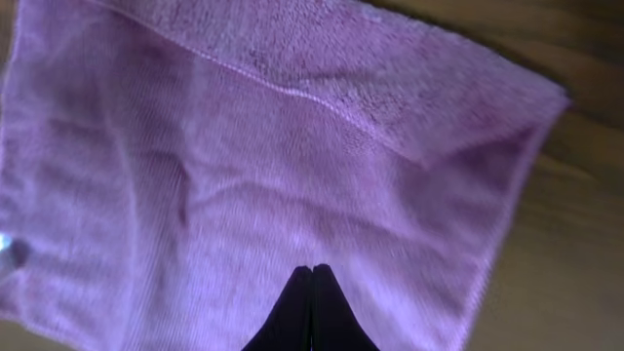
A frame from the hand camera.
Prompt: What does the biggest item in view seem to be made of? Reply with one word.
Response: Fabric

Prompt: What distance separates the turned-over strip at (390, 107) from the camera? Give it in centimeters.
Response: 15.3 centimetres

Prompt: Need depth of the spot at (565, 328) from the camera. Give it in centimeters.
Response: 14.3 centimetres

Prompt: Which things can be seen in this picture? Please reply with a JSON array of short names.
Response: ["purple cloth", "brown surface", "dark gripper tip", "shiny object at the left edge"]

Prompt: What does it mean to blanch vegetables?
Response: Boil briefly, then chill in ice water

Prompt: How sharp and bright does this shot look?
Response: Rather dim and somewhat blurry

